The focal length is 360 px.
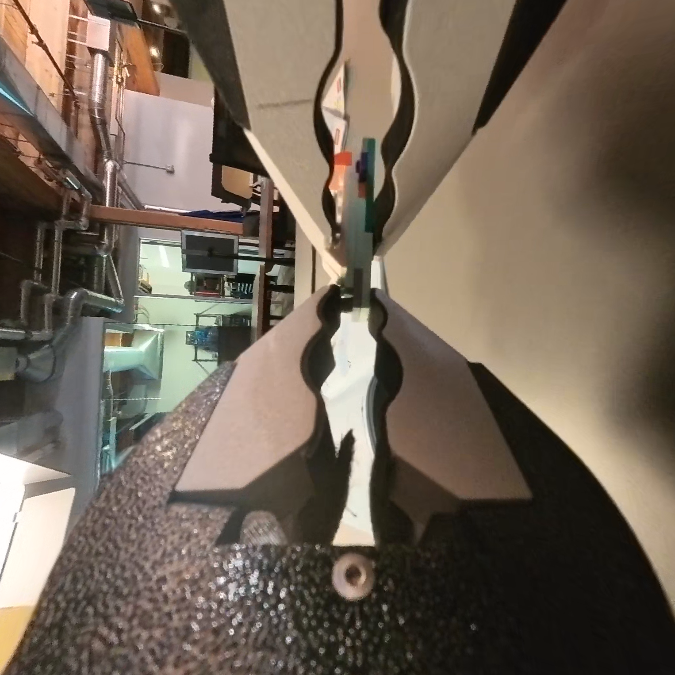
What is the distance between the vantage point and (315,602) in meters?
0.048

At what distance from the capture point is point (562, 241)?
11.5cm

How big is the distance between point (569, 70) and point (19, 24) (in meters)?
6.088

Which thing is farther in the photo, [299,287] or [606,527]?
[299,287]

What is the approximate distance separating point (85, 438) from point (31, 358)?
1178 millimetres

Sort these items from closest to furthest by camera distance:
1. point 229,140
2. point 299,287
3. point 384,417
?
1. point 384,417
2. point 299,287
3. point 229,140

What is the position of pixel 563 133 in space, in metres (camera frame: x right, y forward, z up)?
(0.076, 0.115, 0.068)

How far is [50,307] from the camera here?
4138 millimetres

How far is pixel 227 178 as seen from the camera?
97.80 inches

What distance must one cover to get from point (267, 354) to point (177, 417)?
0.028 m

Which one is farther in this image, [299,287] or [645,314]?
[299,287]

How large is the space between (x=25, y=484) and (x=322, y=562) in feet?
2.649

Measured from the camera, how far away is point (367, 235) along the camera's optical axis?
0.439 ft

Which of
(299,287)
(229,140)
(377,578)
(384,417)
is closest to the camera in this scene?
(377,578)

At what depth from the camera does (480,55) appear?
86 mm

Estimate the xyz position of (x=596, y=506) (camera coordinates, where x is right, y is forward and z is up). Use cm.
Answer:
(4.6, 6.2, -3.0)

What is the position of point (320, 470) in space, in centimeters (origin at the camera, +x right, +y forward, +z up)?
(-0.3, 7.8, -2.9)

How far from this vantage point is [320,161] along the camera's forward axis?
10.7cm

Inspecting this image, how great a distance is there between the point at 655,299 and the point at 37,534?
32.94 inches

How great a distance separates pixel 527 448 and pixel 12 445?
4.638 m

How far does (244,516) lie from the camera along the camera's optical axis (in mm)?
63

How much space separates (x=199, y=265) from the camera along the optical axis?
2100mm

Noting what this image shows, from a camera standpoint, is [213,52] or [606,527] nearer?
[606,527]
